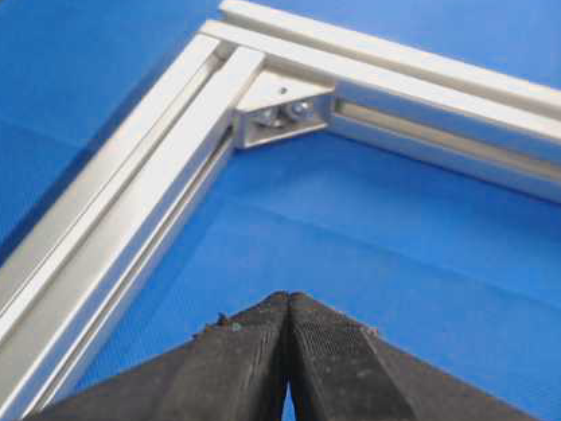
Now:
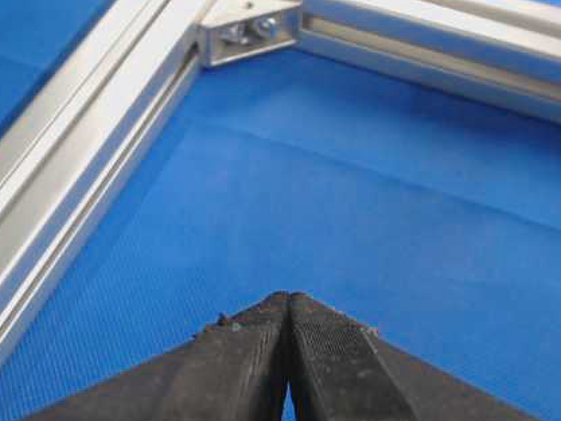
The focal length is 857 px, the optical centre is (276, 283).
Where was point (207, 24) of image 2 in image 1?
[242, 108]
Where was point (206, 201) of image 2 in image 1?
[239, 277]
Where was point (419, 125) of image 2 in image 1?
[444, 209]
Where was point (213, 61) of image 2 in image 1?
[246, 143]
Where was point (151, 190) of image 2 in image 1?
[185, 266]
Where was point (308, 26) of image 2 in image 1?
[340, 110]
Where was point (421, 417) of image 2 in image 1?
on the gripper
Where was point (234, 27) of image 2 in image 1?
[268, 111]
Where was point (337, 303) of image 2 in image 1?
hidden
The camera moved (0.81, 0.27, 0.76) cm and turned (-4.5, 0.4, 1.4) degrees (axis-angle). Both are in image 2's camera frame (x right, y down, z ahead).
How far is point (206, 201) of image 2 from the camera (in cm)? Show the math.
Match in image 1: (239, 277)
Lens distortion: small
With the camera's turn undone = (239, 277) rotated by (4.5, -0.4, -1.4) degrees = (232, 210)
Disparity in x = 232 - 206 = 26 px
Pixels from centre = 232 - 276 = -44 px
Depth = (focal length × move right - pixels from centre × move ahead) / disparity = (857 × 0.81 - (-44) × 0.76) / 26 = (694.17 - (-33.44)) / 26 = 727.61 / 26 = 28.0 cm
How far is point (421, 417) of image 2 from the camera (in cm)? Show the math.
Match in image 1: it moves with the camera, so can't triangulate
Depth ≈ 7.9 cm
